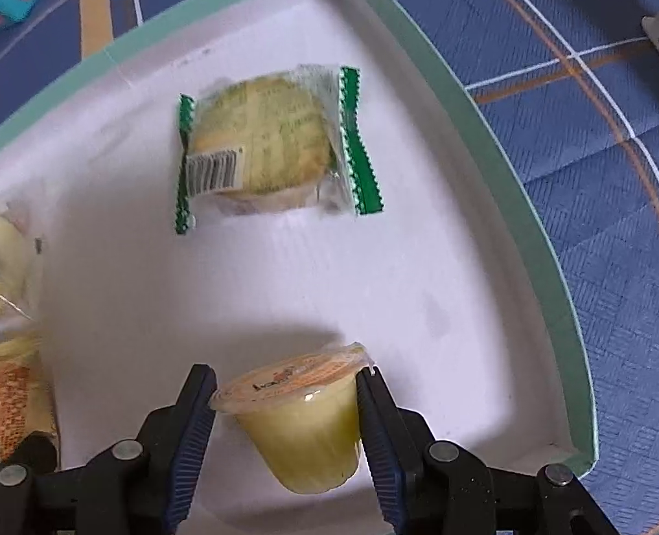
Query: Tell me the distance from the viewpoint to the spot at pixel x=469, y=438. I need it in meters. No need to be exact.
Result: 0.12 m.
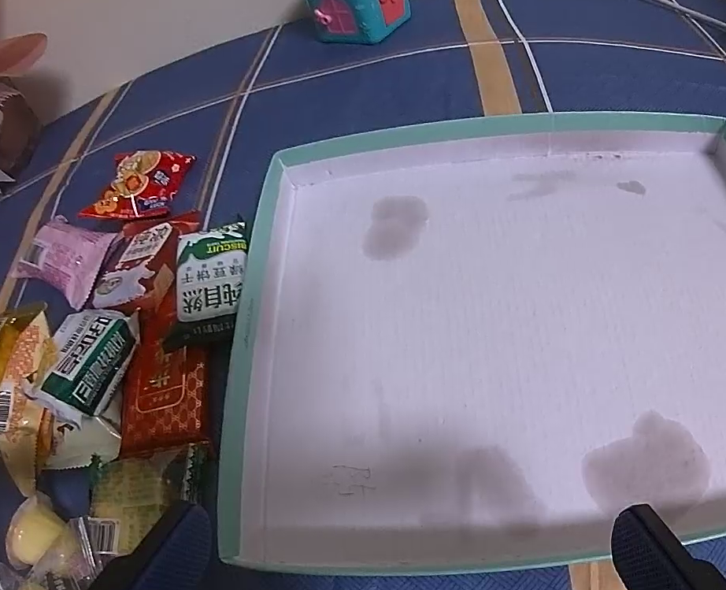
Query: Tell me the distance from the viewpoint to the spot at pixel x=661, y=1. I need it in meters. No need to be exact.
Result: 0.37 m.
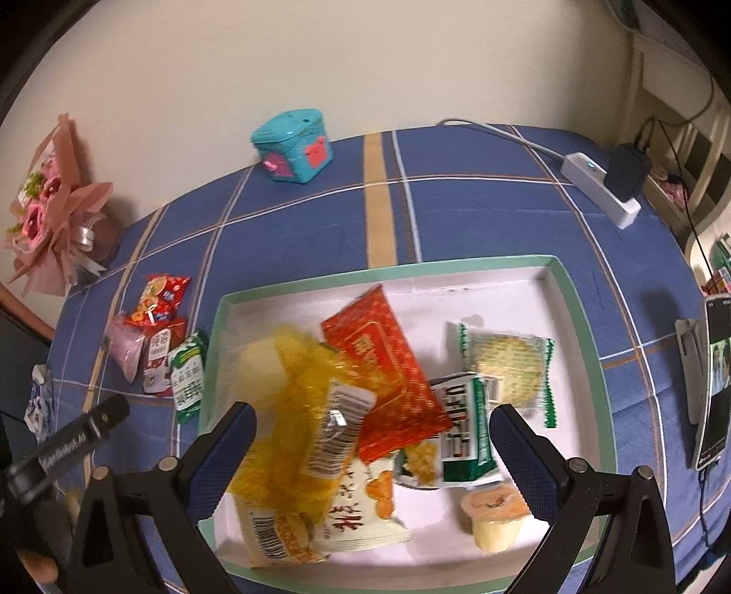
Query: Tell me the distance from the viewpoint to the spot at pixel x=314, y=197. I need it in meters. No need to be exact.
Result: 0.31 m.
